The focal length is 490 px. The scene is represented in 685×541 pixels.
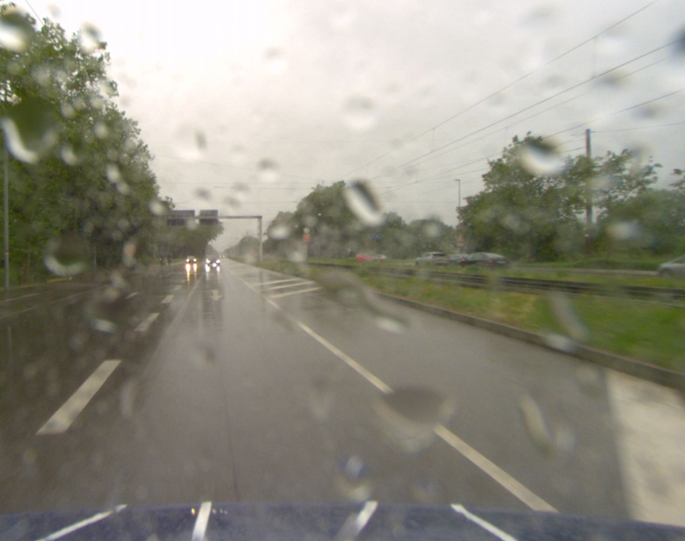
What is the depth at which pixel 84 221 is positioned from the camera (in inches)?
1326

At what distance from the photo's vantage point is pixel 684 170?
125ft

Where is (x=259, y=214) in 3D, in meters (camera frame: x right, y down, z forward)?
(-10.82, -7.01, 60.55)

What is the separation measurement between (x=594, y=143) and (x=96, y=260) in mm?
42574

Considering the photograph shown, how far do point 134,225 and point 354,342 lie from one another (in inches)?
1466

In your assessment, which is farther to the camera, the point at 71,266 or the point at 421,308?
the point at 71,266

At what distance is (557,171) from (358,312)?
45916mm

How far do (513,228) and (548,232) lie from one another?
5363 mm

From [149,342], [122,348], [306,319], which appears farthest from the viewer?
[306,319]

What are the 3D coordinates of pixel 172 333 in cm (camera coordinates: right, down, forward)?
(-365, 135, 986)

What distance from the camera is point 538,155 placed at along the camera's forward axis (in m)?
53.9

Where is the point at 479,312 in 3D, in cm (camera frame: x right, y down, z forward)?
(256, 86, 1122)

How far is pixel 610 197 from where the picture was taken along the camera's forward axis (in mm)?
43798

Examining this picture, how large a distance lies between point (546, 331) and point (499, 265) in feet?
83.8

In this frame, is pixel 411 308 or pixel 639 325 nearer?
pixel 639 325

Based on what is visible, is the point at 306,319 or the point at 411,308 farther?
the point at 411,308

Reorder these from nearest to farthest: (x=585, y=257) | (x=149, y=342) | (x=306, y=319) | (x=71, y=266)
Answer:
(x=149, y=342)
(x=306, y=319)
(x=71, y=266)
(x=585, y=257)

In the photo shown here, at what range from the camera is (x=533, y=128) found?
55591 millimetres

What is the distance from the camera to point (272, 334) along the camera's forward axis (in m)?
9.78

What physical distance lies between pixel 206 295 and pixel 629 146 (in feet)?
118

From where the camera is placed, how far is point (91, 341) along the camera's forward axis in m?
8.72

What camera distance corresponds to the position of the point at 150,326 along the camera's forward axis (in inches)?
420

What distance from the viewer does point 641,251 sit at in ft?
175
